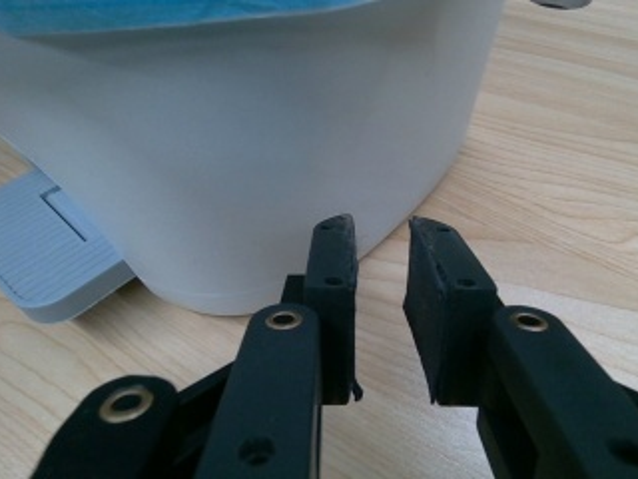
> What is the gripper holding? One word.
Nothing
> Of the surface at x=525, y=176 and the surface at x=627, y=46, is the latter farther from the camera? Write 1 for yes and 0 for no.
1
> Where along the depth axis is the surface at x=623, y=24, counting from the camera?
10.9 in
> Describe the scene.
A black two-fingered gripper points toward a large, pale grey bin standing on a light wood-grain surface. A blue liner hangs over the top of the bin, and a blue-grey pedal sticks out at the lower left. Part of a small dark object shows at the top right edge.
> For this image, determine the depth of the surface at x=483, y=250.
6.8 in
> Guess how far the pedal @ x=34, y=256 is from the lens.
6.3 in
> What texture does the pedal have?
It has fine parallel ridges on its top.
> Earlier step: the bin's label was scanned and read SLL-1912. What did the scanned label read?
The label read SLL-1912.
